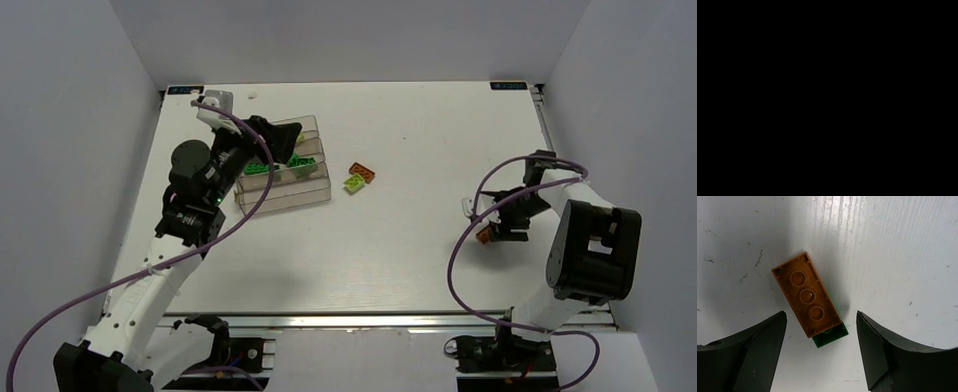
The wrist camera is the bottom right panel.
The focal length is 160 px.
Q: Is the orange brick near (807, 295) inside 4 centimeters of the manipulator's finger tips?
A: yes
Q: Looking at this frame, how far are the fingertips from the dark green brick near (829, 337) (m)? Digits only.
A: 0.023
